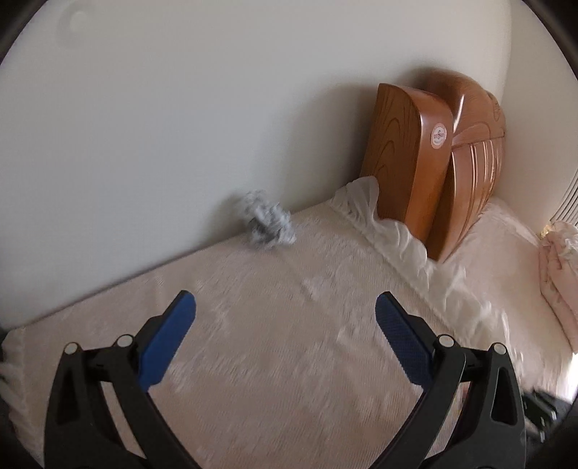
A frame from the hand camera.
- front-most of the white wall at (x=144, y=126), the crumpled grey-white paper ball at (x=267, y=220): the white wall
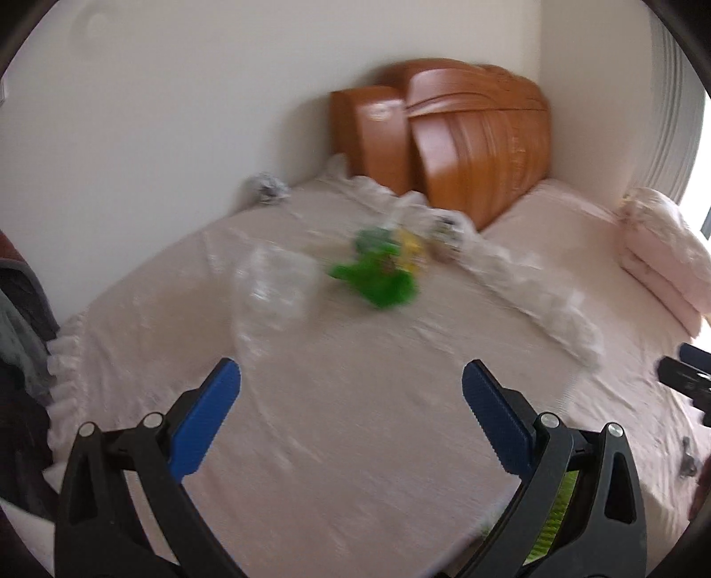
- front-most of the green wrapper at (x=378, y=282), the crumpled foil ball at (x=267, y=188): the green wrapper
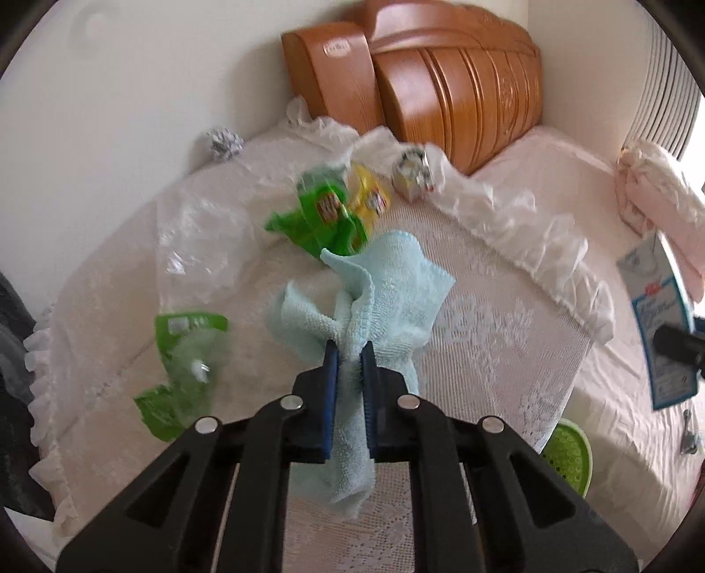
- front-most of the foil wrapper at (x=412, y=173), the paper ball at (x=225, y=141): the foil wrapper
